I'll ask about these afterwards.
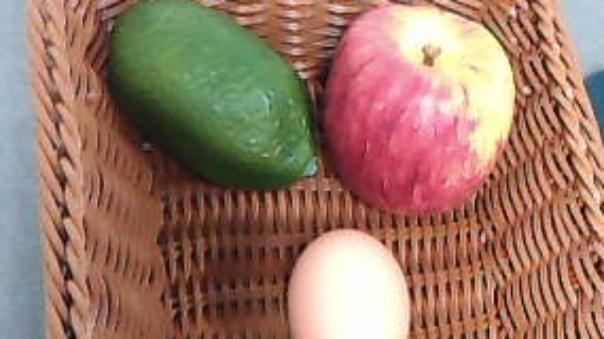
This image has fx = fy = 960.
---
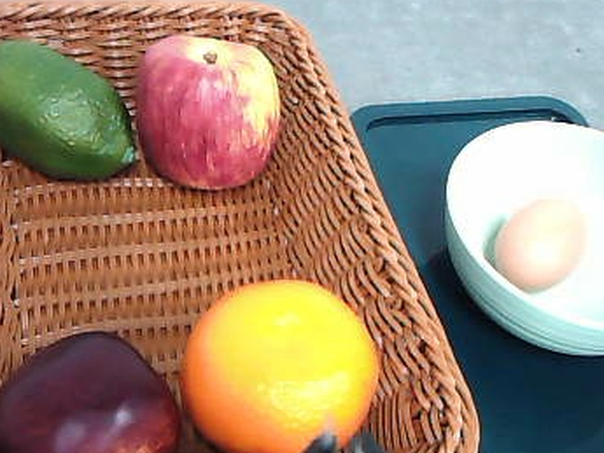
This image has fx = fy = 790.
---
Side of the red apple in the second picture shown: left.
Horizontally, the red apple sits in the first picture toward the right.
